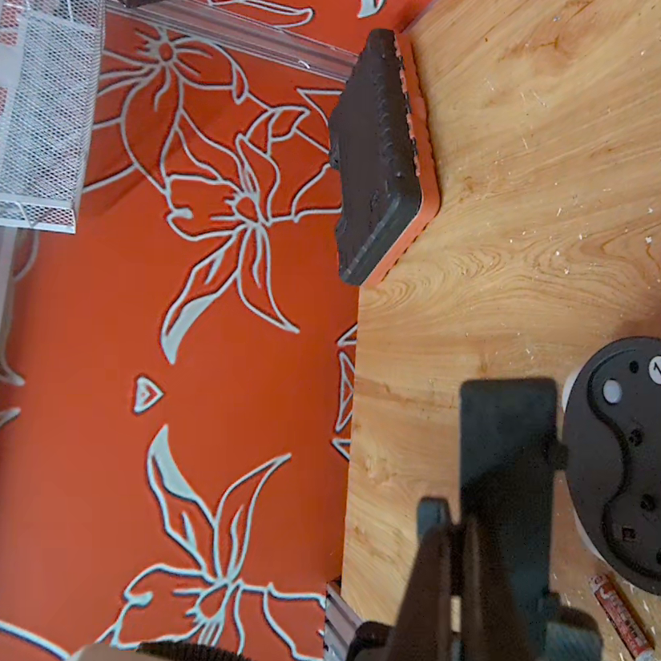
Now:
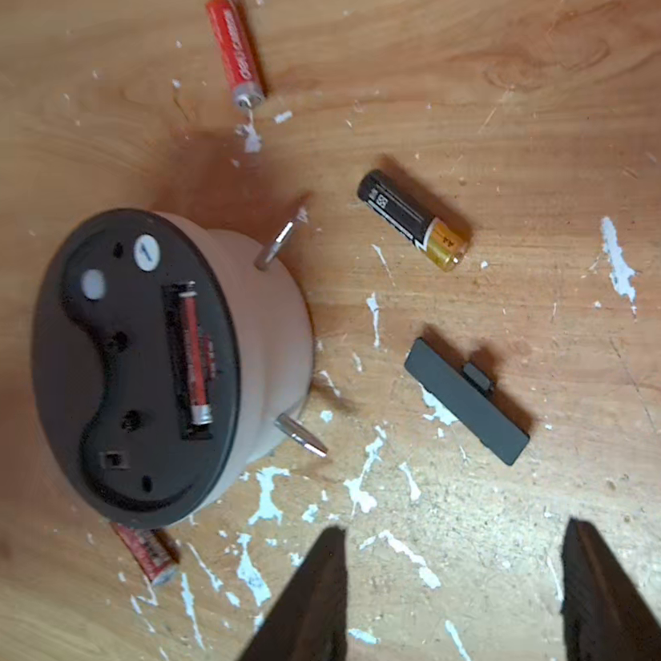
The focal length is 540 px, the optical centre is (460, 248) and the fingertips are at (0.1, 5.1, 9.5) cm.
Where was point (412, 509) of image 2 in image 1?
out of view
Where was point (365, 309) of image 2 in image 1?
out of view
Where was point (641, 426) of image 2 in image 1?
out of view
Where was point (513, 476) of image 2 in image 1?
out of view
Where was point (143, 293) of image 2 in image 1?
[655, 401]
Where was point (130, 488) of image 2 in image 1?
[646, 560]
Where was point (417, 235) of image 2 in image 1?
out of view
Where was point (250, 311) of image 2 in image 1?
out of view
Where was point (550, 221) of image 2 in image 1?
out of view
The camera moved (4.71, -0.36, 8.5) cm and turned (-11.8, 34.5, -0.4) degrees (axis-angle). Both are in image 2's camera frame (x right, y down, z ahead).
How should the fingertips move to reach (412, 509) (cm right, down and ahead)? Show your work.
Same point in image 1: out of view, so can't triangulate
Depth: about 22.6 cm
Right of the camera: about -2.0 cm
Down from the camera: about 10.2 cm
From the fingertips = (right, down, depth) - fingertips = (-2.0, 10.2, 22.6) - (0.1, 5.1, 9.5) = (-2.1, 5.1, 13.1) cm
Between the fingers? no
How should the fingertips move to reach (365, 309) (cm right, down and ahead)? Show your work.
Same point in image 1: out of view, so can't triangulate
Depth: about 23.4 cm
Right of the camera = (x - centre x) * depth / focal length = (365 - 460) * 23.4 / 540 = -4.1 cm
Down from the camera = (y - centre y) * depth / focal length = (309 - 248) * 23.4 / 540 = 2.6 cm
From the fingertips = (right, down, depth) - fingertips = (-4.1, 2.6, 23.4) - (0.1, 5.1, 9.5) = (-4.2, -2.5, 13.9) cm
Between the fingers? no
